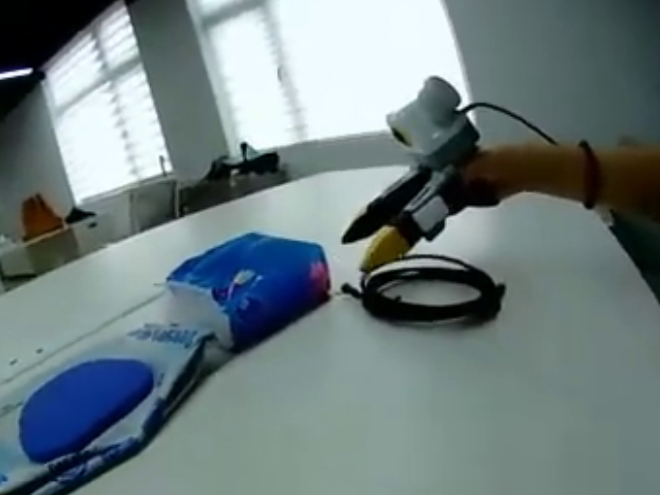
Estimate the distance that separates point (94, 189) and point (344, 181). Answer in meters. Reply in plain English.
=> 3.49 metres
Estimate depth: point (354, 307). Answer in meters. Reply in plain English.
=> I'd estimate 0.38 metres.
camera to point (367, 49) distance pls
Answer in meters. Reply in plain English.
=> Point (367, 49) sits about 2.40 metres away.
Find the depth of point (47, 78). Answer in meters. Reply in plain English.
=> Looks like 3.74 metres.
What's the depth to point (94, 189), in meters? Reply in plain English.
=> About 3.83 metres.
